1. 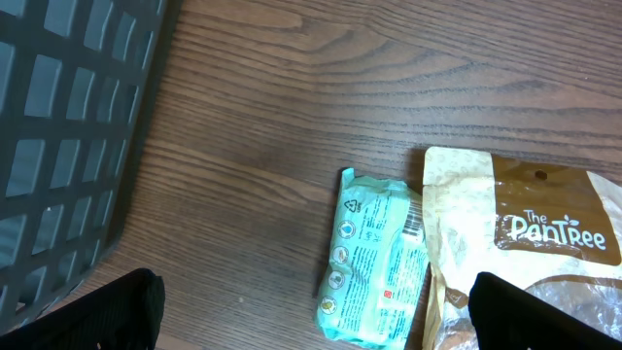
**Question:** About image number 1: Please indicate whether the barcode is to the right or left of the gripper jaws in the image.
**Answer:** right

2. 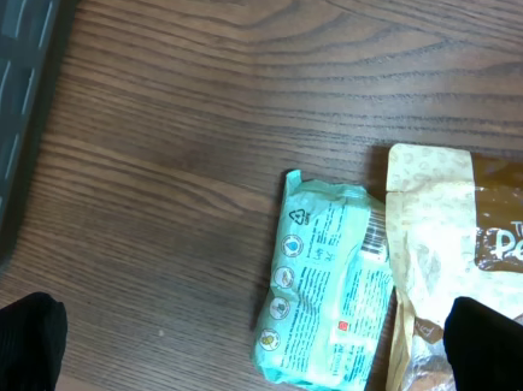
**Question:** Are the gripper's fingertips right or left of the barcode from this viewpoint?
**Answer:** left

